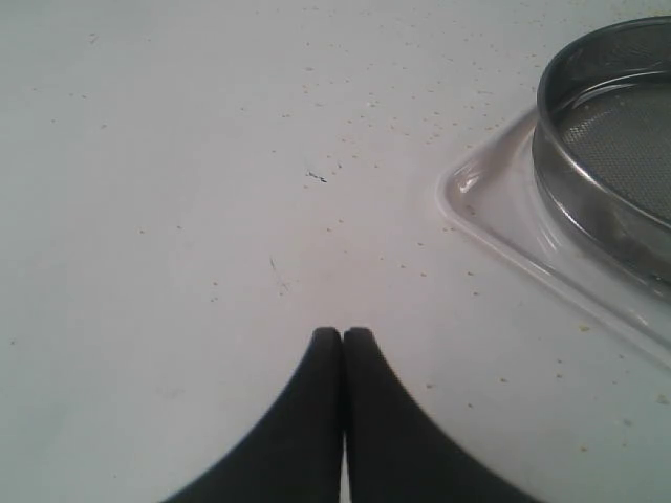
What is the distance between the spot at pixel 663,376 and the spot at pixel 438,411, measured point to point? Report lengths in mm.
=> approximately 101 millimeters
Which has the larger depth value, the spot at pixel 645,441 or the spot at pixel 545,329?
=> the spot at pixel 545,329
Compute the depth of the spot at pixel 607,276 in camera coordinates. Report lengths in mm.
=> approximately 262 millimeters
Estimate the distance from the camera to the spot at pixel 56,240. Report lengths in mm.
=> approximately 287 millimeters
